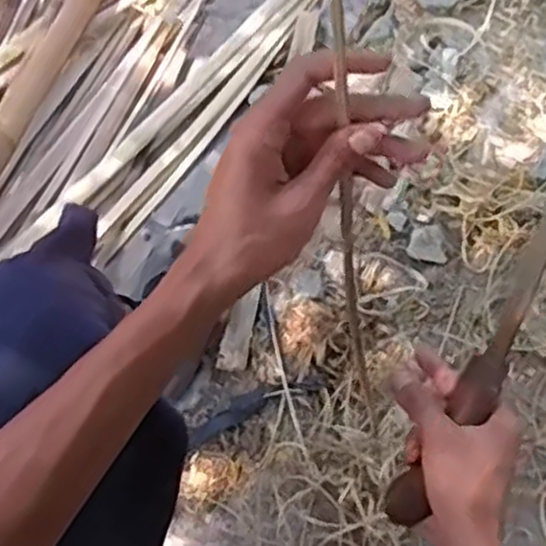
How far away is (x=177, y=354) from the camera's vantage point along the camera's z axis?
44.2 cm

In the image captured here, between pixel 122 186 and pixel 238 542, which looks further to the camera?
pixel 122 186

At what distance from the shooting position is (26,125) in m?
1.203

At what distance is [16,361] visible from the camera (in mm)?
498

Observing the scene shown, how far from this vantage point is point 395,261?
1.059m

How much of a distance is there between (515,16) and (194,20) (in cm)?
53.8

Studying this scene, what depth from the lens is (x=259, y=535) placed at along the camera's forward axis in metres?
0.921

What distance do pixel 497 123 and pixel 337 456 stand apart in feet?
1.828

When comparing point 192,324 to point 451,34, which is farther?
point 451,34

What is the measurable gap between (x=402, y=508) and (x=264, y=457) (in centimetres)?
43.5

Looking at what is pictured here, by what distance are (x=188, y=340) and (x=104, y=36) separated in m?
1.007

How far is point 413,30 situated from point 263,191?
86.4 cm

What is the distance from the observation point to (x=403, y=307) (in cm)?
101.4

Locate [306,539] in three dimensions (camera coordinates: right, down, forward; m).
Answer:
(0.041, 0.331, 0.909)

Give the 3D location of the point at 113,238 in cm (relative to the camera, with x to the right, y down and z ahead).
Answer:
(-24.1, -5.2, 114.4)

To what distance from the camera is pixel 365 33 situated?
1200 mm

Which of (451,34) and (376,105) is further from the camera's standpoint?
(451,34)

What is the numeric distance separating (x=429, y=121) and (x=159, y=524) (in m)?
0.767

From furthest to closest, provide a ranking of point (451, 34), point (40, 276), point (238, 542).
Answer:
point (451, 34)
point (238, 542)
point (40, 276)

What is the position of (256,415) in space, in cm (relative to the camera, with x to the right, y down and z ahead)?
(-2.2, 19.0, 98.9)

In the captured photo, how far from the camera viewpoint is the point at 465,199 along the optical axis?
1.055 m

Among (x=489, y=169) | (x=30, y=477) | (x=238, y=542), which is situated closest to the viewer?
(x=30, y=477)

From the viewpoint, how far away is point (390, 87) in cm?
116.2
